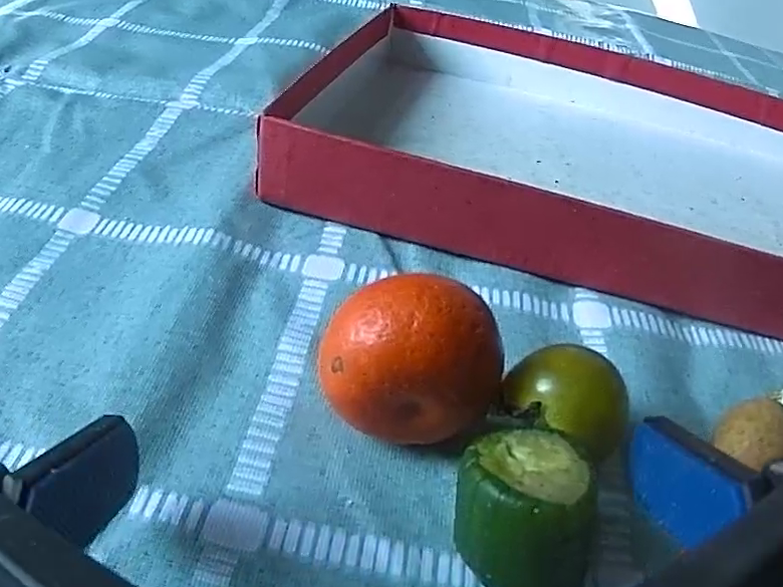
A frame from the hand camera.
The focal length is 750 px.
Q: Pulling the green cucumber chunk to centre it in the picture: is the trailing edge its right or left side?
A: right
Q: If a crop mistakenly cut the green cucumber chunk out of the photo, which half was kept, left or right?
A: left
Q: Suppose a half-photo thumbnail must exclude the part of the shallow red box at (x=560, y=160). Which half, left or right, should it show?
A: left
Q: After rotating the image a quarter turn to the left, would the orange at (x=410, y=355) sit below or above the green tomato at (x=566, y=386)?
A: below
